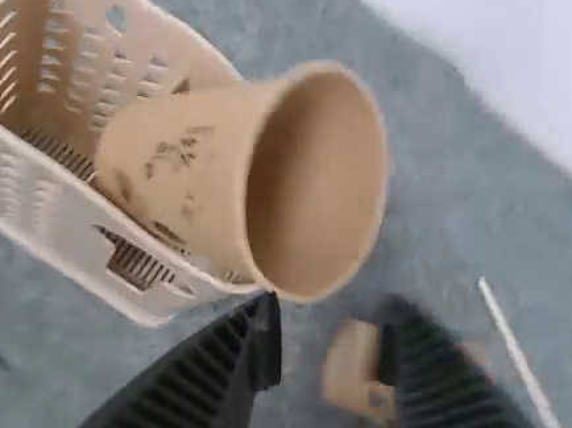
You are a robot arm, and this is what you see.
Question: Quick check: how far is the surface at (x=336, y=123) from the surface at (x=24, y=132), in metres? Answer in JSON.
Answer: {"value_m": 0.218}

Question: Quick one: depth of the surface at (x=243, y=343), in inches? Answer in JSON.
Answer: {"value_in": 4.5}

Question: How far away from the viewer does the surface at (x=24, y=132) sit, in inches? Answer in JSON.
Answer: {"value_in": 13.6}

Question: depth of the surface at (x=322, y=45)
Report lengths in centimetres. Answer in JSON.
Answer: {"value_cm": 46.5}

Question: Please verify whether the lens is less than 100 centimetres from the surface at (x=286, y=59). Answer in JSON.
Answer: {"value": true}

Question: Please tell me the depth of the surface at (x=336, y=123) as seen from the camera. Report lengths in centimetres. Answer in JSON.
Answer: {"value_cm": 20.3}

